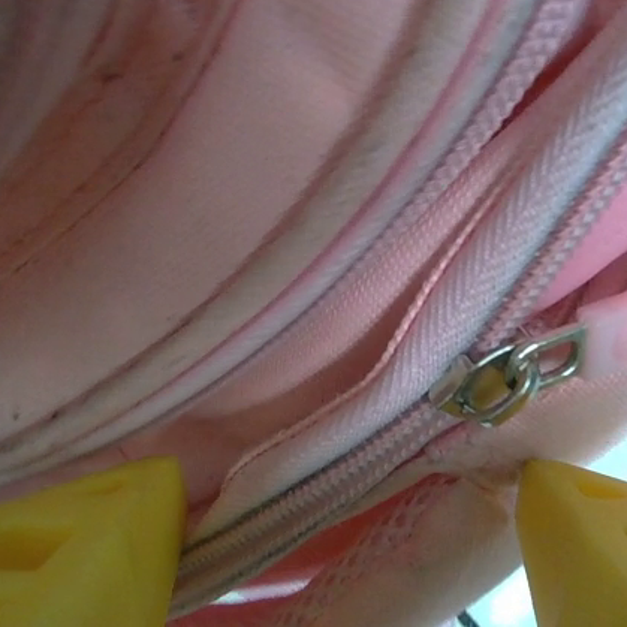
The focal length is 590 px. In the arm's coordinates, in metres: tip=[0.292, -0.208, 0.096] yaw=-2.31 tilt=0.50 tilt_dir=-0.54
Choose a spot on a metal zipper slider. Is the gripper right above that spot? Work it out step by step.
Metal zipper slider: pixel (503, 377)
Spot straight below the gripper: (351, 486)
Offset right in the image ≈ 0.024 m
Offset up in the image ≈ 0.019 m
Image right, in the arm's axes = (cos(yaw), sin(yaw)) = (cos(-2.31), sin(-2.31)) = (-0.674, -0.739)
Image up, in the arm's axes = (-sin(yaw), cos(yaw)) = (0.739, -0.674)
Move = offset right × image right + offset up × image up = 0.024 × (-0.674, -0.739) + 0.019 × (0.739, -0.674) = (-0.002, -0.031) m
New position = tip + move = (0.292, -0.208) + (-0.002, -0.031) = (0.290, -0.239) m
Length of the move = √((-0.002)² + (-0.031)²) = 0.031 m
Lined up (within 0.02 m)? 0.031 ≥ 0.02, so no
